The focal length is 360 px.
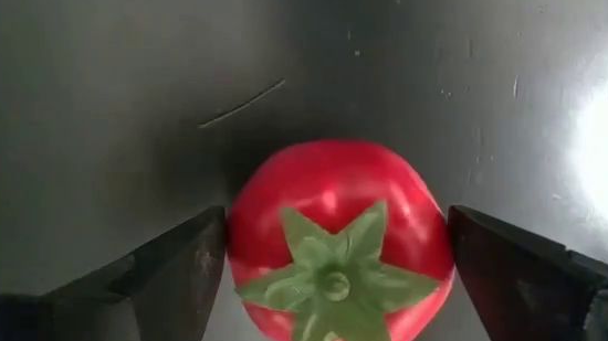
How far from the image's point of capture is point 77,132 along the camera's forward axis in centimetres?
13.0

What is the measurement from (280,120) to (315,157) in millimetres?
40

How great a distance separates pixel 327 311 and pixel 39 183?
11.4 cm

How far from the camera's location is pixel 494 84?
0.161 meters

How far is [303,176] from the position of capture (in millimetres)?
106

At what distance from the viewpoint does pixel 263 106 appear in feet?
0.463

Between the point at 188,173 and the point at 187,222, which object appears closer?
the point at 187,222

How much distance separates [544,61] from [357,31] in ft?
0.305

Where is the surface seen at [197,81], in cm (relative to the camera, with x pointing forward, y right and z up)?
(13.4, -4.0, 3.4)

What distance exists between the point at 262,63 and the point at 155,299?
0.098 m

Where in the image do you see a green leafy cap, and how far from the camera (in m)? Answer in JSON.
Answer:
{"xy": [335, 248], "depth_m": 0.100}

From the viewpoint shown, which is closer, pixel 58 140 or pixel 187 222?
pixel 187 222

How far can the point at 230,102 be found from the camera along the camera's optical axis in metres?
0.138

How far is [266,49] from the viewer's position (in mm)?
137

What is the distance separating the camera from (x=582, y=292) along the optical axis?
60mm

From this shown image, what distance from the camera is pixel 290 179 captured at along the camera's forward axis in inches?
4.19

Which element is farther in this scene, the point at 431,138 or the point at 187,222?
the point at 431,138

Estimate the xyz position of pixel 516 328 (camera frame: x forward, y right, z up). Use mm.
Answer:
(77, 46, -34)
